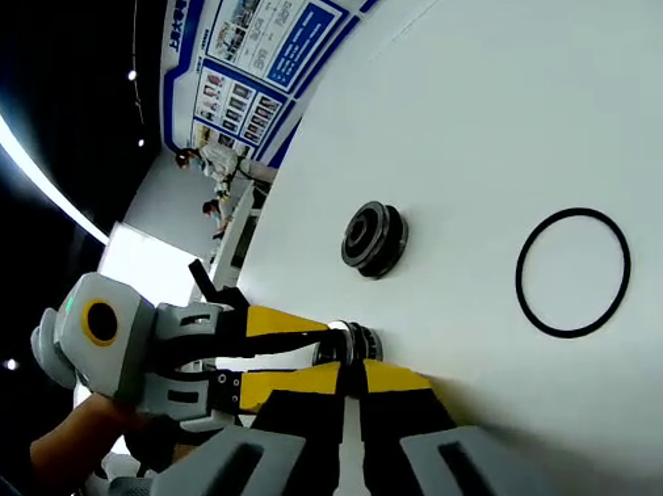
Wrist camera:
Question: Which of these is closer to the viewer: the surface at (389, 309) or the surface at (181, 259)? Use a full sentence.
Answer: Between the surface at (389, 309) and the surface at (181, 259), the lens is nearest to the surface at (389, 309).

Question: need distance the surface at (426, 368) to the surface at (141, 319)
I need it in centimetres. Use a full sentence.
Answer: A string stretched from the surface at (426, 368) to the surface at (141, 319) would measure 16.1 cm.

Question: What's the range from the camera to the surface at (188, 76)? I need it in centimetres. Use a full sentence.
Answer: In camera coordinates, the surface at (188, 76) has a depth of 233.9 cm.

Question: I want to know how far the surface at (439, 50) is from the camera. I need it in centimetres. Use a full sentence.
Answer: From the lens, the surface at (439, 50) is about 19.5 cm away.

Question: Please tell me the depth of the surface at (171, 33) as seen from the camera. I need it in centimetres. Tell me briefly.
Answer: The surface at (171, 33) sits 178.0 cm from the camera.

